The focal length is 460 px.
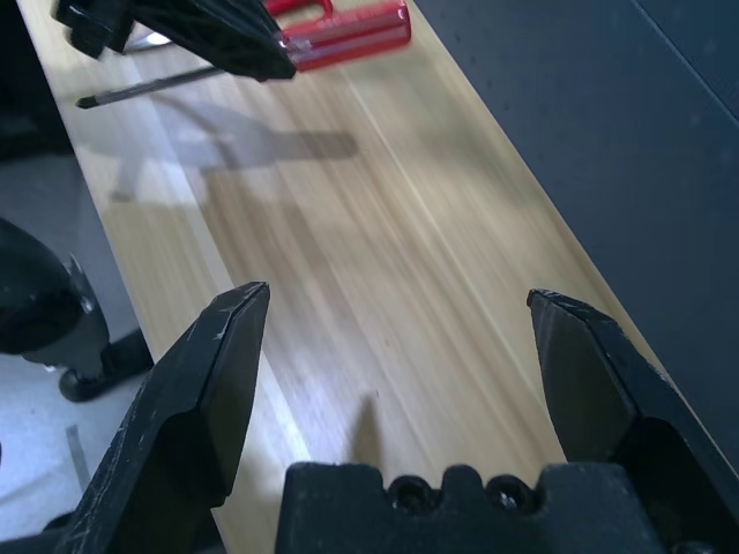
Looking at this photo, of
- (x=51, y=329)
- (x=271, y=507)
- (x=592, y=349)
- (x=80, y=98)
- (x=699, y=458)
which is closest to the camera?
(x=699, y=458)

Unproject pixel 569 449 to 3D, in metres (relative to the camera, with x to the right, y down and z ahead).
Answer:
(0.045, 0.039, 0.100)

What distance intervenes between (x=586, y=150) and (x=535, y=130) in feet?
0.143

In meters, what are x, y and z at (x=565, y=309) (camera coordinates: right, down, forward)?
(0.047, 0.008, 0.107)

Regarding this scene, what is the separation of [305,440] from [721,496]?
0.202 metres

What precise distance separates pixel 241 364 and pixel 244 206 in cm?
19.9

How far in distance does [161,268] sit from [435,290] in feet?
0.542

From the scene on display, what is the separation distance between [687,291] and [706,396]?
0.237 feet

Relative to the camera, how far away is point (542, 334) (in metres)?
0.118

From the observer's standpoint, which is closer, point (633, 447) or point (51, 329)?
point (633, 447)

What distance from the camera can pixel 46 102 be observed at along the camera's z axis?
2.635ft

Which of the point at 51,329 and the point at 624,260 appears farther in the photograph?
the point at 51,329

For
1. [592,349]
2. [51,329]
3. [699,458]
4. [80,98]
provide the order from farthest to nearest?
[51,329]
[80,98]
[592,349]
[699,458]

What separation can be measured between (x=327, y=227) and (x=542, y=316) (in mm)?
194

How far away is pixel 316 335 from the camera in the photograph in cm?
26.5

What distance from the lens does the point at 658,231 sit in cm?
27.8

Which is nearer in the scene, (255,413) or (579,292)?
(255,413)

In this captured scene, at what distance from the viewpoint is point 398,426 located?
254mm

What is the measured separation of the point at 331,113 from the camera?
33.3 cm

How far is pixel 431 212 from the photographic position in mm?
315

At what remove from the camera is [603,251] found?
317 mm

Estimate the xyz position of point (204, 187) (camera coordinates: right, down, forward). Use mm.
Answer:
(-100, -55, 287)

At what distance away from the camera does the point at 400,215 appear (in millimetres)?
310
